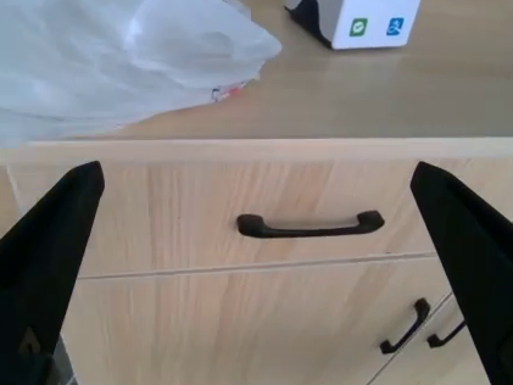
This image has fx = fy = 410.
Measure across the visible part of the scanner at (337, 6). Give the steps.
Physical span ~ 12.6 cm
Edges: (285, 6), (418, 6)
Span in pixels = 418 - 285 = 133 px
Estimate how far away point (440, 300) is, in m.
0.48
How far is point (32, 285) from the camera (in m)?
0.08
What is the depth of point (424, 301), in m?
0.47
